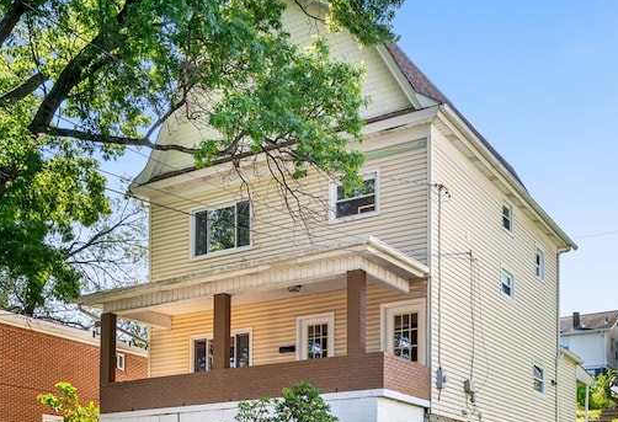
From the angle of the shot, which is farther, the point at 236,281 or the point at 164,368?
the point at 164,368

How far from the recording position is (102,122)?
1700 cm

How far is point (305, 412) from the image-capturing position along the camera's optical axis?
14.6 m

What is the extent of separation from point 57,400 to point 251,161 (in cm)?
761

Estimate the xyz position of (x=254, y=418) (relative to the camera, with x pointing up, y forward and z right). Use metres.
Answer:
(-3.57, 14.87, -0.94)

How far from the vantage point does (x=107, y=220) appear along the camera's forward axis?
3287 cm

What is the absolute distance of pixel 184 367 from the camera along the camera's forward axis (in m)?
21.9

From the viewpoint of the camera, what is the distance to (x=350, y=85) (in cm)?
1574

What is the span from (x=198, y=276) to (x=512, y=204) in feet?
29.8

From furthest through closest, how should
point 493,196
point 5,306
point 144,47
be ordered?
point 5,306 > point 493,196 > point 144,47

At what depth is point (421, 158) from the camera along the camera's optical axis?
1858cm

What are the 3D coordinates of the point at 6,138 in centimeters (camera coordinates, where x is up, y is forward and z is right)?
(108, 1308, -450)

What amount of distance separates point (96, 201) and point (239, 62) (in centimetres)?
509

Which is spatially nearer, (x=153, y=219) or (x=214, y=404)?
(x=214, y=404)

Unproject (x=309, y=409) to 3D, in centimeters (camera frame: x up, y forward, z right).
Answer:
(-335, 1464, 1)

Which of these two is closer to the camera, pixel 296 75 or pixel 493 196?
pixel 296 75

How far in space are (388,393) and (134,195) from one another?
10574 millimetres

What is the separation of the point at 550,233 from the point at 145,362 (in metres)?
14.0

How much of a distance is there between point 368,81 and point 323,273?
17.4 ft

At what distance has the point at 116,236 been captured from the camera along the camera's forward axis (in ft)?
109

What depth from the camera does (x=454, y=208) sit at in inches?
758

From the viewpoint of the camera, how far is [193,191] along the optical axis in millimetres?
22567

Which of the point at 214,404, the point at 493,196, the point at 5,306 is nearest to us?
the point at 214,404
